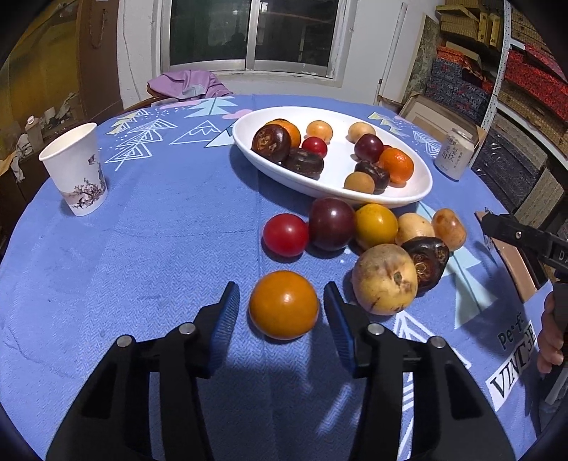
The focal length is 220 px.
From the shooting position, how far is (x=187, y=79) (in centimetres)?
74.9

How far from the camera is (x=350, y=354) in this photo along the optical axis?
0.07 meters

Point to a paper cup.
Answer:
[76, 170]

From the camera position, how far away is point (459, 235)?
0.16 metres

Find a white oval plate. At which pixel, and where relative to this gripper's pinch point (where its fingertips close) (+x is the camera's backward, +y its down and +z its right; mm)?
(337, 167), offset (-117, -115, 69)

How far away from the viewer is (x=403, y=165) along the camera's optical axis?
211 mm

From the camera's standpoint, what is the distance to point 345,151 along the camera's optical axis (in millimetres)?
281

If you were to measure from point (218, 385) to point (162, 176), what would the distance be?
0.21 m

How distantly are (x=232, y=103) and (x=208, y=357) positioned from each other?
467 millimetres

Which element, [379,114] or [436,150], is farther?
[379,114]

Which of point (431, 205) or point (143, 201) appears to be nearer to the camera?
point (143, 201)

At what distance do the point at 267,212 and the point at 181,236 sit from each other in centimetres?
7.5

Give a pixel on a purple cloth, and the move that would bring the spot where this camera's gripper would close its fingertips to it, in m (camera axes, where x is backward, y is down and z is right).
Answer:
(188, 83), offset (-0.626, -0.717, -0.417)

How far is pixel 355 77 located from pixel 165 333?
1563mm

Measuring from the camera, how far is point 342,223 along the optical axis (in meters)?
0.14

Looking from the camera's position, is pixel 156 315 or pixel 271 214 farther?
pixel 271 214

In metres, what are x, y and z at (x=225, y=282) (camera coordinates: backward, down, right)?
(-0.140, 0.033, -0.036)

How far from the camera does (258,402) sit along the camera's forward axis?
91 millimetres

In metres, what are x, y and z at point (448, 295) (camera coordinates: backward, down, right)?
(-0.146, 0.055, 0.149)

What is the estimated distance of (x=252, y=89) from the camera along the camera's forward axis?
42.90 inches

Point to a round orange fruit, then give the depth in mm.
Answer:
(284,305), 99 mm
